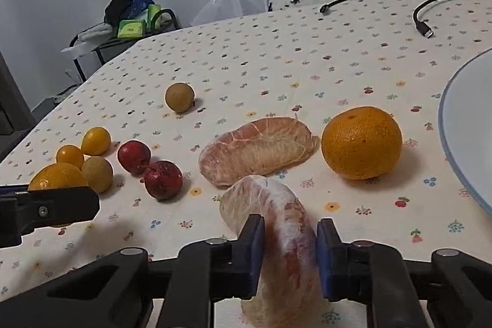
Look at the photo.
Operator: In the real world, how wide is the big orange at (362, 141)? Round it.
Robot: 0.04 m
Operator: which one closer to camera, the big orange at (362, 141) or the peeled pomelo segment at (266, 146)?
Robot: The big orange
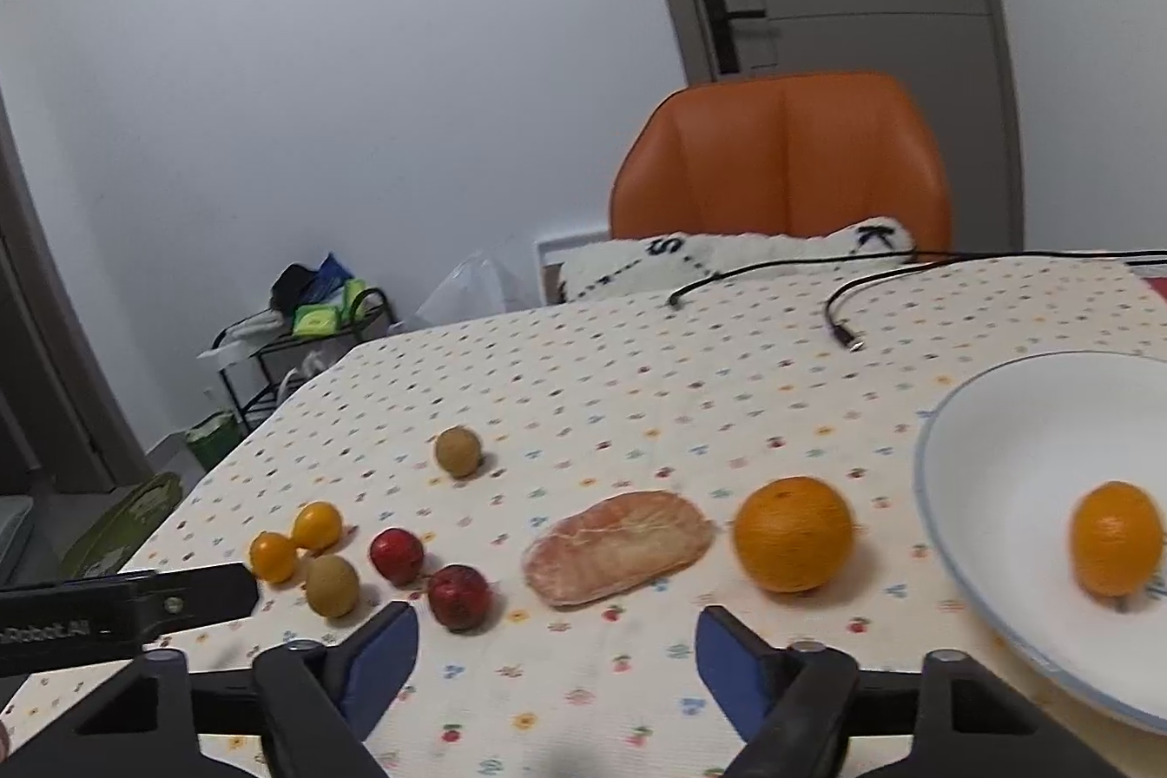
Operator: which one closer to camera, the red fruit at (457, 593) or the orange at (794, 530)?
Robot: The orange
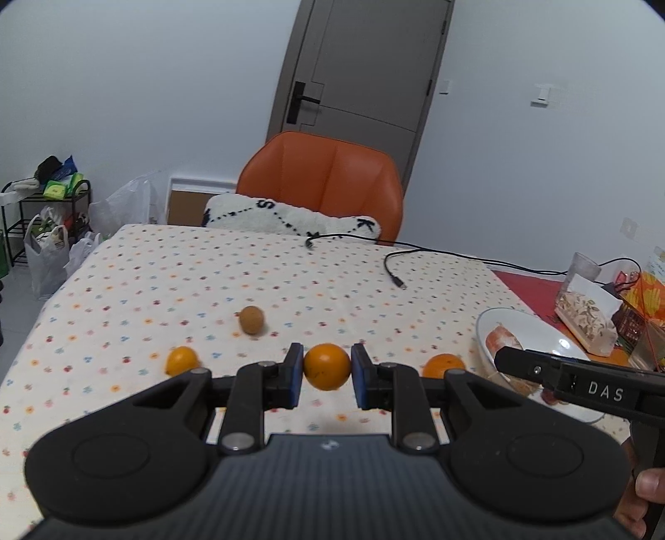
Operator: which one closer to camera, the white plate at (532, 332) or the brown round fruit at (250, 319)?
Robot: The brown round fruit
